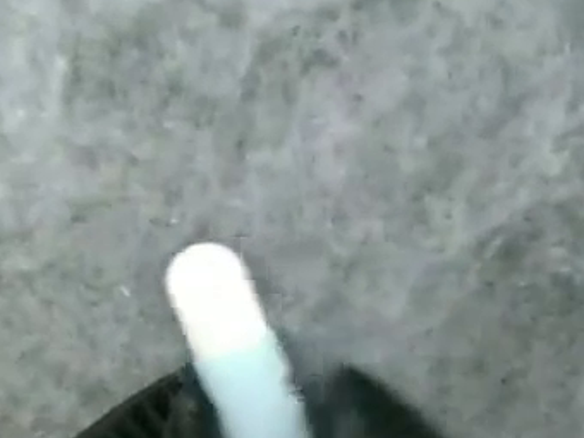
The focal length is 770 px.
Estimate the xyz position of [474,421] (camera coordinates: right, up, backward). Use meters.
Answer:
(0.029, -0.032, -0.123)

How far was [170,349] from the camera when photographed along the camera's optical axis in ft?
0.372

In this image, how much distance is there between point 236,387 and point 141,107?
1.69 inches

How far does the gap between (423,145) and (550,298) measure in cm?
3.2

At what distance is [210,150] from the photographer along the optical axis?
0.111m

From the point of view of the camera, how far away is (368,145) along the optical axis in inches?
4.53

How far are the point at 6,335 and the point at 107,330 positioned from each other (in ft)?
0.046

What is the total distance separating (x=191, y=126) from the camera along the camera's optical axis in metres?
0.111

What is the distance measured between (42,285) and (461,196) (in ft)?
0.207

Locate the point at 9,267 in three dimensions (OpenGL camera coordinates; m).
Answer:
(-0.040, -0.007, -0.108)

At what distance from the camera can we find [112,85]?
0.108 m

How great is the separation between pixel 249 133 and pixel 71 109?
0.082ft

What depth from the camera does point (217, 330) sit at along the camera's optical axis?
113mm

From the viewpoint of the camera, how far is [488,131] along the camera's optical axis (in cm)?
11.8

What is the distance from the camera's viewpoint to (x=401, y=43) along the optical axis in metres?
0.114

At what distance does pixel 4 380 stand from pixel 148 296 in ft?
0.078

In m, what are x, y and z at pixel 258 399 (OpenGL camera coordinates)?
(-0.005, -0.027, -0.115)

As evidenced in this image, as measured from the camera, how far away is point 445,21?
115mm
